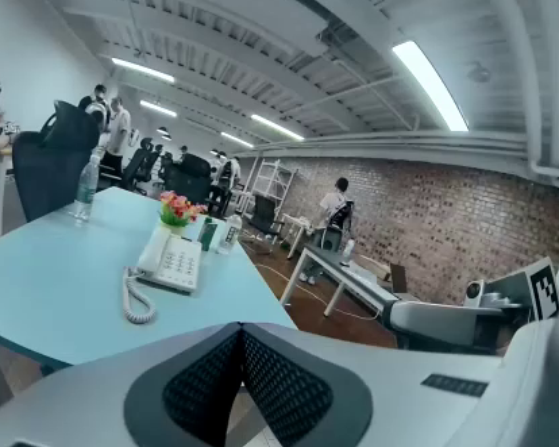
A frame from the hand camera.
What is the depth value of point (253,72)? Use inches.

102.2 in

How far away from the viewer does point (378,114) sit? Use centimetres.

313.7 cm

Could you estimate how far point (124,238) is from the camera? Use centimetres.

55.7 cm

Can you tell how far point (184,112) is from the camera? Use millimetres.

4563 mm

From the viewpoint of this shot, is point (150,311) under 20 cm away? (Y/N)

N

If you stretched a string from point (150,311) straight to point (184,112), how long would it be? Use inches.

223.9 in

